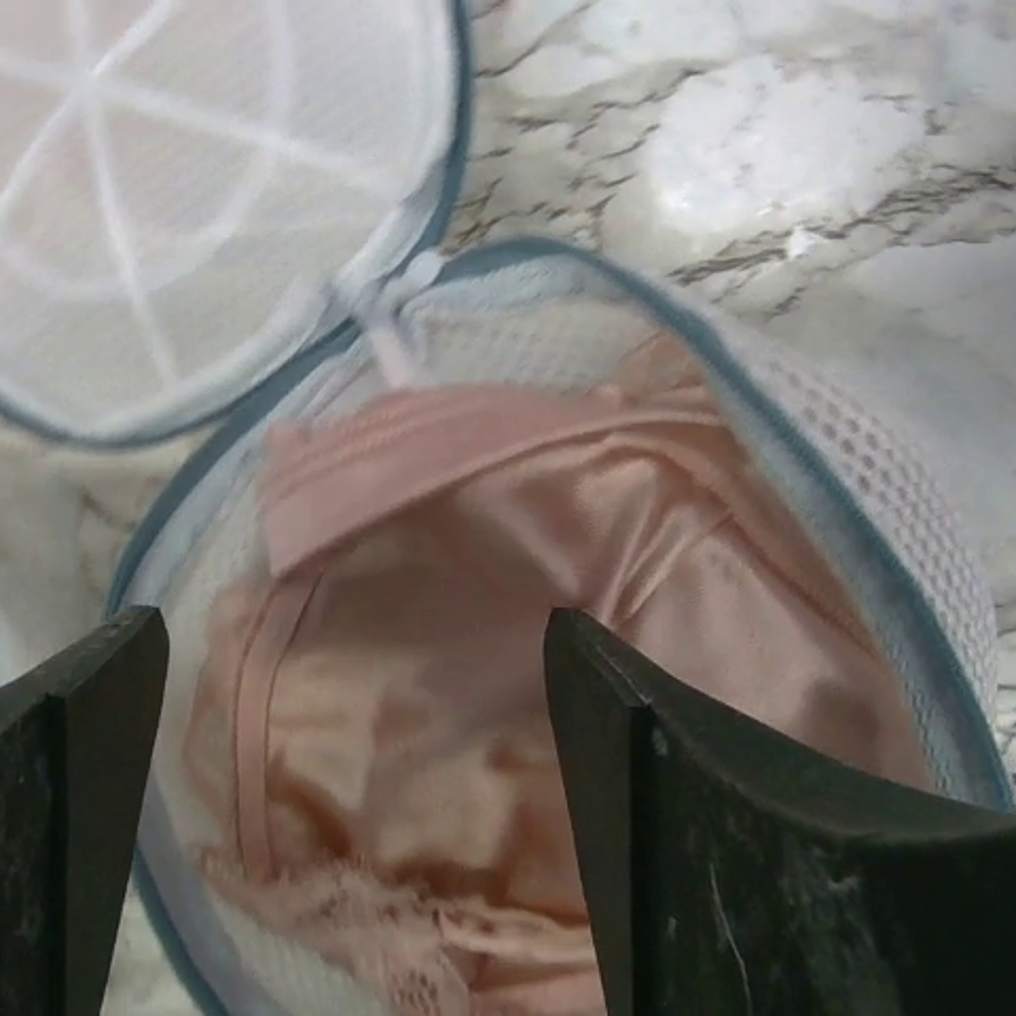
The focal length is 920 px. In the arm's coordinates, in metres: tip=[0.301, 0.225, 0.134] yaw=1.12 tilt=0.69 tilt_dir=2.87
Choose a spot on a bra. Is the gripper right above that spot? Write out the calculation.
Bra: pixel (483, 614)
Going straight down, the gripper lands at: (376, 581)
Gap right in the image ~ 0.021 m
Gap up in the image ~ -0.006 m
Image right, in the arm's axes = (cos(yaw), sin(yaw)) = (cos(1.12), sin(1.12)) = (0.436, 0.900)
Image up, in the arm's axes = (-sin(yaw), cos(yaw)) = (-0.900, 0.436)
Move = gap right * image right + gap up * image up = 0.021 * (0.436, 0.900) + (-0.006) * (-0.900, 0.436) = (0.015, 0.016) m
Goal = tip + move = (0.301, 0.225) + (0.015, 0.016) = (0.316, 0.241) m
Distance to move = sqrt(0.015**2 + 0.016**2) = 0.022 m
Lined up (within 0.02 m)? 0.022 >= 0.02, so no
